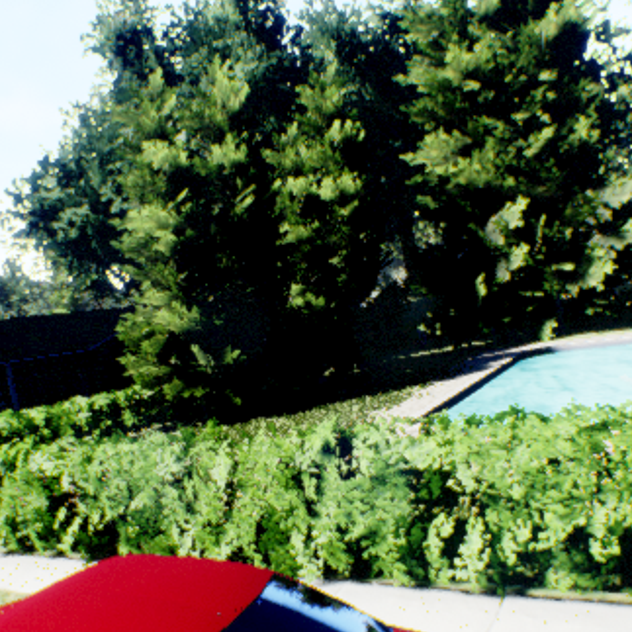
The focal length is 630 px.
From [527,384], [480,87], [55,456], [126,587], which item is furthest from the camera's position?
[480,87]

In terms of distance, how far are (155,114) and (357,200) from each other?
13885 mm

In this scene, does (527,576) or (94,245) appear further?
(94,245)

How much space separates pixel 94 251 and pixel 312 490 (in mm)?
39357

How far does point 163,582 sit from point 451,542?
5086 mm

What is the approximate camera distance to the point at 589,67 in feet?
126

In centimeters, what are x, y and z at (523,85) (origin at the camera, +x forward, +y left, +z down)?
(3548, -1088, -1197)

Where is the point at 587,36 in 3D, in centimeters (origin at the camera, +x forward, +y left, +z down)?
(3684, -1464, -1488)

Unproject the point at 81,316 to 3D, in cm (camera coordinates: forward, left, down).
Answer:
(3533, 1345, 12)

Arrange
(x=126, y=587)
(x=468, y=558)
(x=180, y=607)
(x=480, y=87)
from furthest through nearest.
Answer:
(x=480, y=87) > (x=468, y=558) > (x=126, y=587) > (x=180, y=607)

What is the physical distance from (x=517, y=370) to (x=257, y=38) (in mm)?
25341

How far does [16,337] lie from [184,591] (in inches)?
1173

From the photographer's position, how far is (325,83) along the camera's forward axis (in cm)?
3497

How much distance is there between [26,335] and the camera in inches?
1198

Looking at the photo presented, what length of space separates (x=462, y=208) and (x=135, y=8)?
27311 mm

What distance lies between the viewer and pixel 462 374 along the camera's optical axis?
2628 cm

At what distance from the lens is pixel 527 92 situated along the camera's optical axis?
3854cm

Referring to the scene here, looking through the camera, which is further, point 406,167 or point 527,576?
point 406,167

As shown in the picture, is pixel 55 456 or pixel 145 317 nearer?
pixel 55 456

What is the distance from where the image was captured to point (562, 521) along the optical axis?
5.80 metres

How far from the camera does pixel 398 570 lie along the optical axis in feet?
22.6

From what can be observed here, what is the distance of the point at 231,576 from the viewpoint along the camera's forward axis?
3.75 m

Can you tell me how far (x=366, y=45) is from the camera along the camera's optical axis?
5982cm
